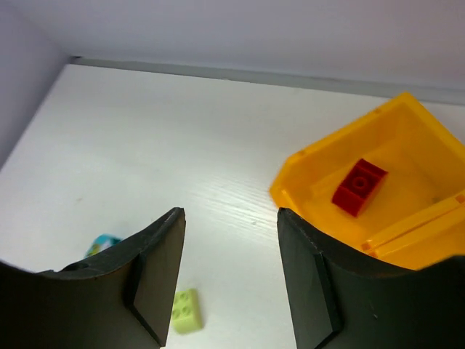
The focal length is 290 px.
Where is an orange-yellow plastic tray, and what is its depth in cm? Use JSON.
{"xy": [399, 137], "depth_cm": 33.3}
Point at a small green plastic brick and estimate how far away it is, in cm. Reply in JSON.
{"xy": [186, 318], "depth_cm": 34.3}
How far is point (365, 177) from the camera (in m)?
0.31
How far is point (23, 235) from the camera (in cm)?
53.2
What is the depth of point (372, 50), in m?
0.36
